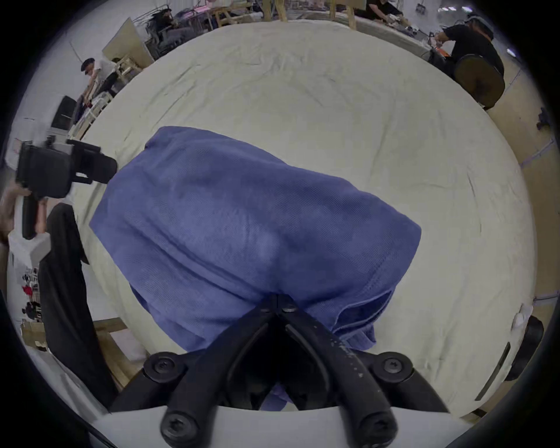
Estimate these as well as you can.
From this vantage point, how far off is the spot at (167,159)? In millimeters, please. 116 millimeters
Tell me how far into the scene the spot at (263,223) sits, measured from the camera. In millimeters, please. 106 millimeters
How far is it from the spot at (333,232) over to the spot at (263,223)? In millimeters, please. 45 millimeters
